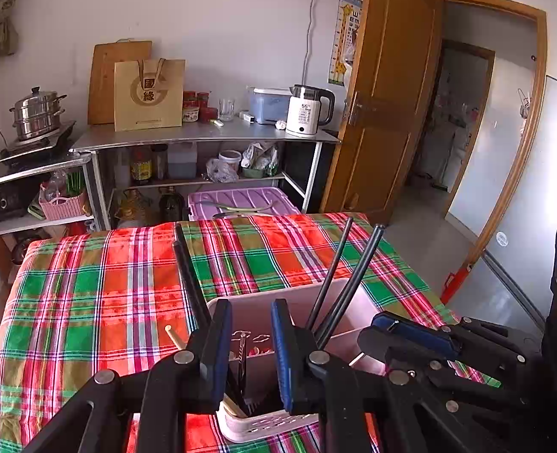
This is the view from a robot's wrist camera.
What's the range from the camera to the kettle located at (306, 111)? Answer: 108.7 cm
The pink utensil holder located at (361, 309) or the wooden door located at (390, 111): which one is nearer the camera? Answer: The pink utensil holder
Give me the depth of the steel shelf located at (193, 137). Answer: 96.8 cm
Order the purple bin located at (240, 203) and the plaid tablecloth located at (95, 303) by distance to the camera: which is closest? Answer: The plaid tablecloth
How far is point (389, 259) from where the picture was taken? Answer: 52.0 cm
